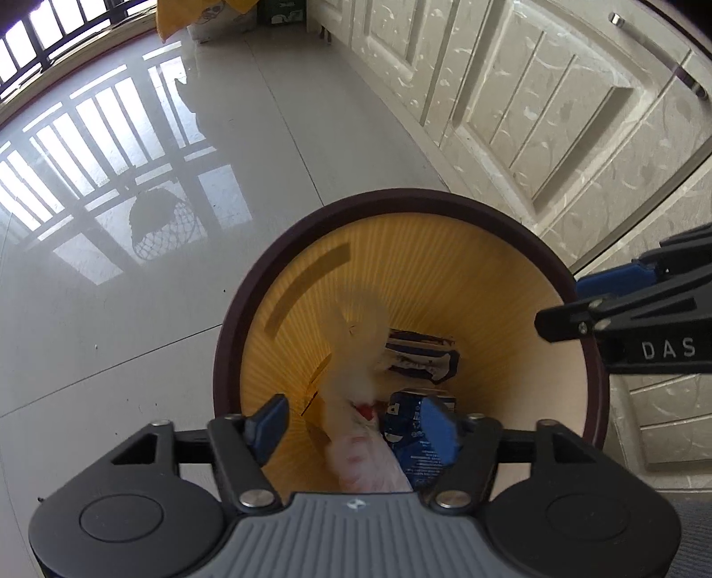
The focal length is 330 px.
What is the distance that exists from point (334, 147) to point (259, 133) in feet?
0.530

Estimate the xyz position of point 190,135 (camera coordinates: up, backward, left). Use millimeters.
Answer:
(405, -562, 354)

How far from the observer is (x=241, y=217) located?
49.8 centimetres

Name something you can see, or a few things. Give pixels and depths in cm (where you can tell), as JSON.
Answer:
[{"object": "blue packet", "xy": [411, 427], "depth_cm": 29.4}, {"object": "dark wrapper", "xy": [421, 355], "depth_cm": 33.8}, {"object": "tied white bag", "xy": [356, 355]}]

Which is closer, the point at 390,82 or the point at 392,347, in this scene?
the point at 392,347

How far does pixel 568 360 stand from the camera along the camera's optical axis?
0.673 ft

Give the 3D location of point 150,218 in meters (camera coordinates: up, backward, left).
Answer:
(0.191, -0.490, 0.368)

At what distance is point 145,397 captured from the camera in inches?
15.66

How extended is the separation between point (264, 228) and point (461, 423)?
1.545 feet

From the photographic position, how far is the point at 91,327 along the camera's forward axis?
421mm

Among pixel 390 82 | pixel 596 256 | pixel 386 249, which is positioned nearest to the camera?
pixel 386 249

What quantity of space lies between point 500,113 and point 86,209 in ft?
2.500

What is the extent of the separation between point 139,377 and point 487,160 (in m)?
0.579

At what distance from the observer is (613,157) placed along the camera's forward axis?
207 mm

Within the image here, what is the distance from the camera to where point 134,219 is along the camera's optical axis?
48.9 centimetres

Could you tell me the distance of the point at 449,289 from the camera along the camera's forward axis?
294 millimetres

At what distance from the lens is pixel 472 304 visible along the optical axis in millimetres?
293

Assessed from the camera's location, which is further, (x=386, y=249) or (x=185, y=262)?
(x=185, y=262)
